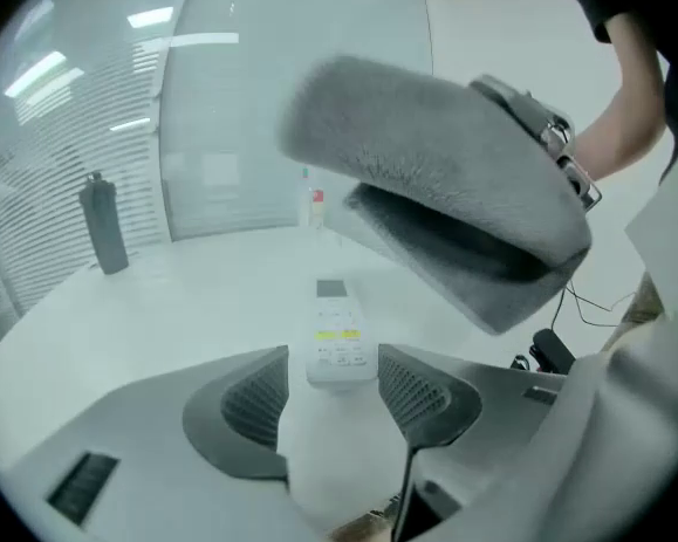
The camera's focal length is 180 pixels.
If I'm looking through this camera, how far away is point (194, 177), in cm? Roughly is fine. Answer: Measured from the camera, point (194, 177) is 37 centimeters away.
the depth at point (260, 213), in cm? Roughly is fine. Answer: The range from the camera to point (260, 213) is 52 centimeters.
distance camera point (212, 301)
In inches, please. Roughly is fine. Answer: From where the picture was taken, point (212, 301) is about 8 inches away.
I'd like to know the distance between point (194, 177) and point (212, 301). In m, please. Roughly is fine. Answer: Measured in 3D, the distance from point (194, 177) to point (212, 301) is 0.42 meters.
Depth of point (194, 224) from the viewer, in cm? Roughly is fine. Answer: The depth of point (194, 224) is 42 centimeters.
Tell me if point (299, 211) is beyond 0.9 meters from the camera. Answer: nope
